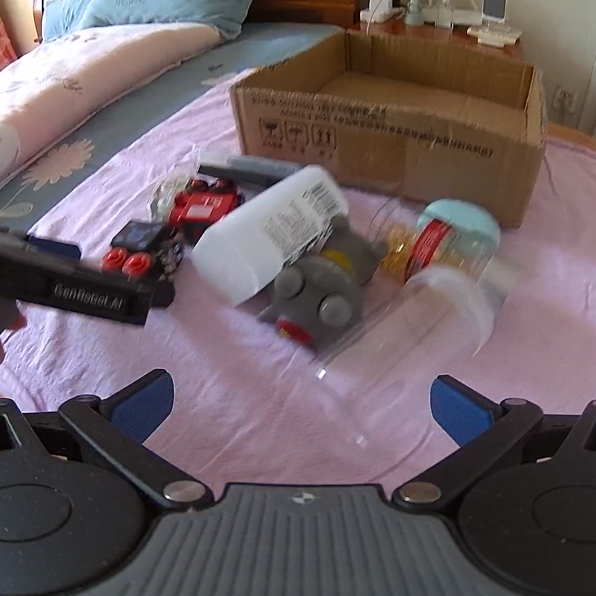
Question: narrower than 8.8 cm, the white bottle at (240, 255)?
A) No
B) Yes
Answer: B) Yes

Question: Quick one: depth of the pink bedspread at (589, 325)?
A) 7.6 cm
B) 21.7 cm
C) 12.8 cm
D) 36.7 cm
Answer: B) 21.7 cm

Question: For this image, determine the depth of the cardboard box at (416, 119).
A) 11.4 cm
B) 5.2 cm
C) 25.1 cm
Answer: C) 25.1 cm

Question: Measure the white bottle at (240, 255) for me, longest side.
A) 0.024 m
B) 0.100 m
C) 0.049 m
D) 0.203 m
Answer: B) 0.100 m

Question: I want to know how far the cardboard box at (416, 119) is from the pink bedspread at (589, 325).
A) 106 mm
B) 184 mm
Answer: B) 184 mm

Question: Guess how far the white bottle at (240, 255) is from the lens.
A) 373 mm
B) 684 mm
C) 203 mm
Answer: C) 203 mm

